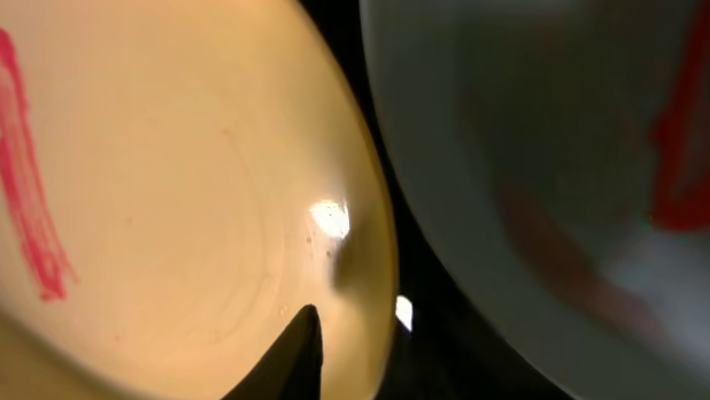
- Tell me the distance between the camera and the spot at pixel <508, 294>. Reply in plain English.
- 3.6 inches, roughly.
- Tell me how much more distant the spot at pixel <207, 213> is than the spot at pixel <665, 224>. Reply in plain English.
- by 1.3 inches
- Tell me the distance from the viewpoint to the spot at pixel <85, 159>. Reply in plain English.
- About 4.6 inches from the camera.
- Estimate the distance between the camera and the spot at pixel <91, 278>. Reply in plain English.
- Around 5.3 inches.
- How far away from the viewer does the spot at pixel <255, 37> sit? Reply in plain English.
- Its depth is about 3.4 inches.
